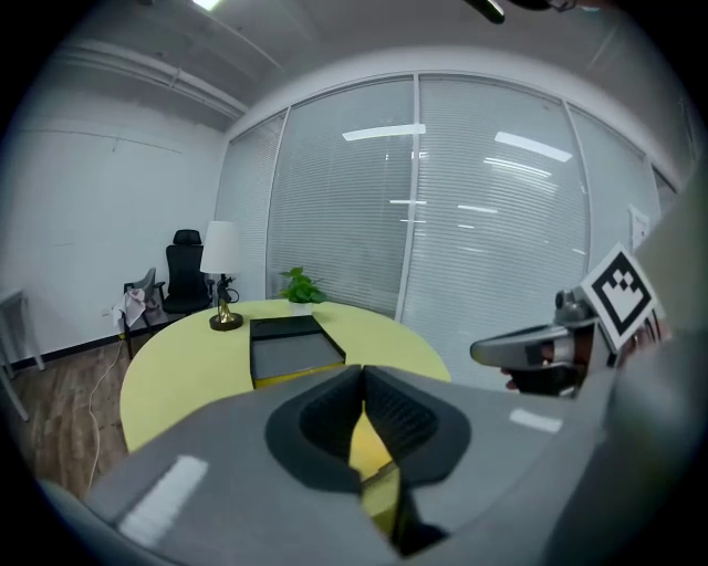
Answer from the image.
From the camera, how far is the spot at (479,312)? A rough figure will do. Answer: Estimated at 76 cm.
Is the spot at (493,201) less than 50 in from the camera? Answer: Yes
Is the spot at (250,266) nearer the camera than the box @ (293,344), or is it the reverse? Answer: the box @ (293,344)
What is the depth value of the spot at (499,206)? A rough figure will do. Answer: About 66 cm.
